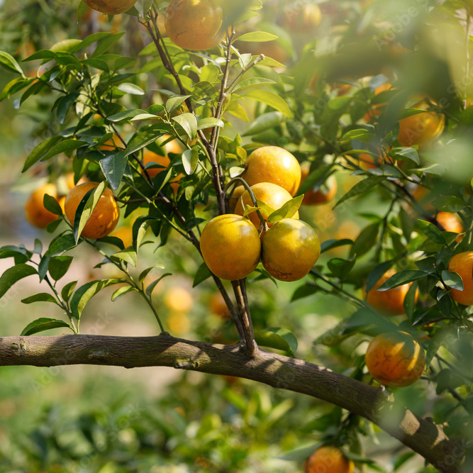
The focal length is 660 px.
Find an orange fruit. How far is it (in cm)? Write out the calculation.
Position in the image: (230, 247)
Edge pixels: (222, 215), (239, 279)
Size in pixels = √((239 - 222)² + (279 - 215)²) = 66 px
True size ≈ 6.2 cm
Distance = focal length · true size / size in pixels = 660 · 6.2 / 66 = 62.0 cm
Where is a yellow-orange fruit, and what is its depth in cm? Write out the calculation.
Position in the image: (264, 196)
Edge pixels: (235, 208), (290, 194)
Size in pixels = √((290 - 235)² + (208 - 194)²) = 57 px
True size ≈ 5.8 cm
Distance = focal length · true size / size in pixels = 660 · 5.8 / 57 = 67.2 cm
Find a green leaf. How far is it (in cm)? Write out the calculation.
Position in the image: (86, 208)
Edge pixels: (74, 240), (100, 182)
Size in pixels = √((100 - 74)² + (240 - 182)²) = 64 px
True size ≈ 6.3 cm
Distance = focal length · true size / size in pixels = 660 · 6.3 / 64 = 65.0 cm
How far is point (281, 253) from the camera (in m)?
0.623
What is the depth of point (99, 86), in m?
0.749
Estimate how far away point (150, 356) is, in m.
0.681
